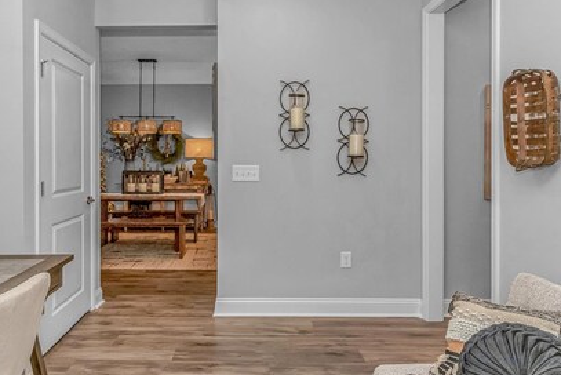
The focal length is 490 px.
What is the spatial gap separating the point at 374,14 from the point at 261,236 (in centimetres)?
193

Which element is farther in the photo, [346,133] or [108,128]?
[108,128]

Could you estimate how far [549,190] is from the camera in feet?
7.67

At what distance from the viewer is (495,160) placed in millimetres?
2782

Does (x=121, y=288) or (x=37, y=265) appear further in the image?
(x=121, y=288)

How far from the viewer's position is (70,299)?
11.1 ft

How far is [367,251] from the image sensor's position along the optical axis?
3.91 metres

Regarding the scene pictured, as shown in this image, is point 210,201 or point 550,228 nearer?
point 550,228

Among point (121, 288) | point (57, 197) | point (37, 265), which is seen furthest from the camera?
point (121, 288)

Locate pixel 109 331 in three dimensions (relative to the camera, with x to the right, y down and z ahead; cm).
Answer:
(-122, 102, 341)

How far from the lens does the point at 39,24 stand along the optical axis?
2.73m

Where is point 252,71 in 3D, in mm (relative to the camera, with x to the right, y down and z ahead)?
(-219, -906, 3754)

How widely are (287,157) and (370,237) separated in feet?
2.93

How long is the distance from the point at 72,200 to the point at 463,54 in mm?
3136

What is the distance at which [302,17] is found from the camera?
3770mm

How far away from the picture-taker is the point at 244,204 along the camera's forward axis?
3813 mm

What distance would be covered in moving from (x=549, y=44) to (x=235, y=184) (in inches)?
88.3

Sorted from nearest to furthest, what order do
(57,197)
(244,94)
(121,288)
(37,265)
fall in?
(37,265) → (57,197) → (244,94) → (121,288)

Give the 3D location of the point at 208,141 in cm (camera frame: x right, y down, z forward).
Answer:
(-121, -78, 807)

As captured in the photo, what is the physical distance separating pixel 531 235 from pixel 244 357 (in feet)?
5.71

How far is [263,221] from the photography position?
151 inches

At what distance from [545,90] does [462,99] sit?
5.78 feet

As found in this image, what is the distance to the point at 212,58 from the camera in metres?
7.42
